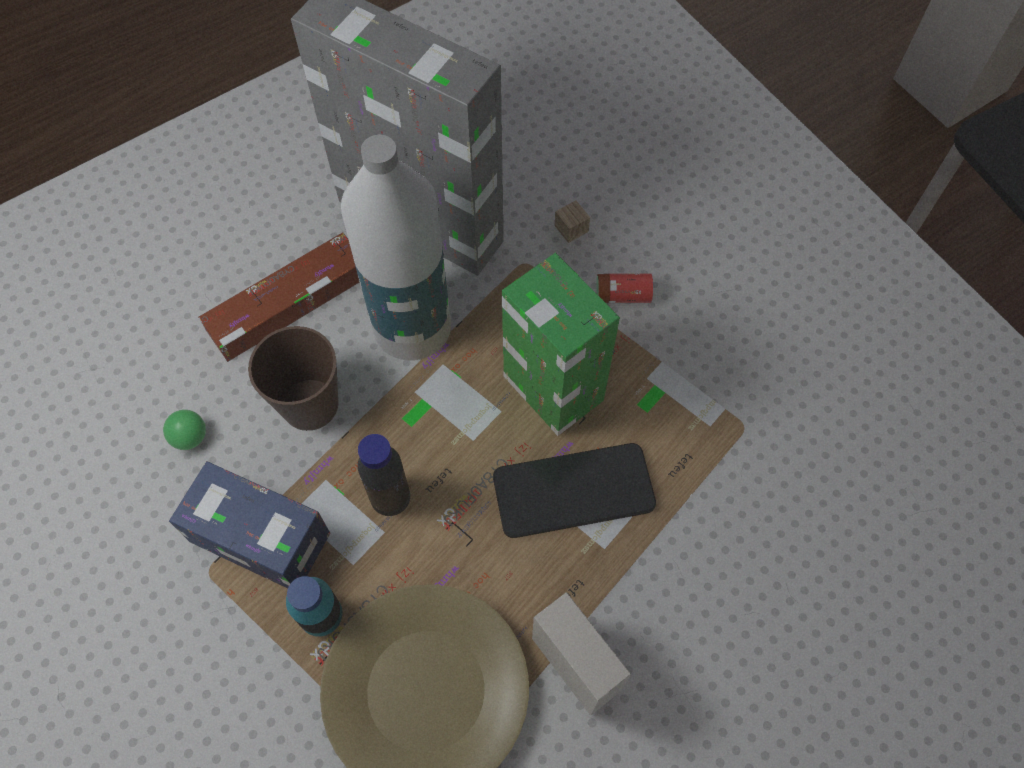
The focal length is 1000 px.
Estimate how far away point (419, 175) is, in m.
0.912
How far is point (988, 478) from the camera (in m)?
1.053
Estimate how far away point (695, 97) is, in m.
1.275
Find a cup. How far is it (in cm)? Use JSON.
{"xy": [297, 376], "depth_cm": 108.8}
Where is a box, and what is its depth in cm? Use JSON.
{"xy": [413, 107], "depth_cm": 95.0}
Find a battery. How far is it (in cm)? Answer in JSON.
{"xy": [625, 288], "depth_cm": 111.8}
